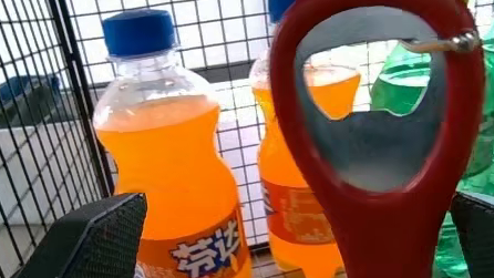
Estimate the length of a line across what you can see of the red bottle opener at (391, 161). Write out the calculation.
True size ≈ 3.6 cm
Edges: (284, 140), (461, 176)
Size in pixels = √((461 − 284)² + (176 − 140)²) = 181 px
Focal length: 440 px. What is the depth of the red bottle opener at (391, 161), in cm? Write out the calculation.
Distance = focal length × true size / size in pixels = 440 × 3.6 / 181 = 8.8 cm
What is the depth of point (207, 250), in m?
0.220
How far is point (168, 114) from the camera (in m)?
0.193
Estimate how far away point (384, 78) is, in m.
0.227
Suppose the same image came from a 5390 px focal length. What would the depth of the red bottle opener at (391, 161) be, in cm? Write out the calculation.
Distance = focal length × true size / size in pixels = 5390 × 3.6 / 181 = 107.2 cm
